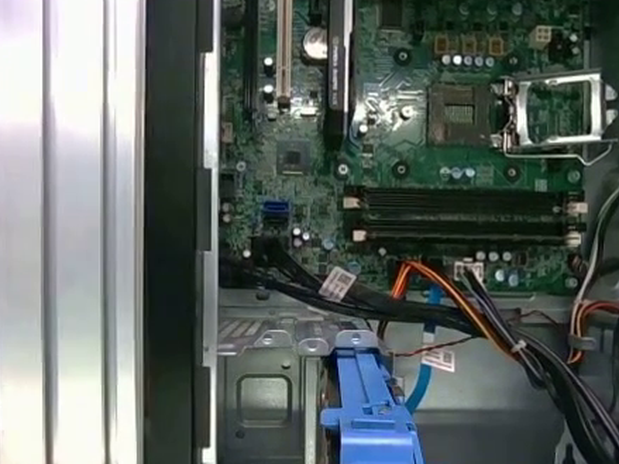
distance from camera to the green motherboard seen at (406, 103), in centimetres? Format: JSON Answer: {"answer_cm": 37.7}
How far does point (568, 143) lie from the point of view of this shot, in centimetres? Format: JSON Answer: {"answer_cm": 36.0}
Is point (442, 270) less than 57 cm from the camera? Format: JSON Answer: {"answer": true}
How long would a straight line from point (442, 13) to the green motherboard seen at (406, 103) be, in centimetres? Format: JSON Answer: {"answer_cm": 6.5}
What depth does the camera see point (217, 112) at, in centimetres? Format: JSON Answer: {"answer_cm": 22.6}
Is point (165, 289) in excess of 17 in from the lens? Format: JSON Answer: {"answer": false}
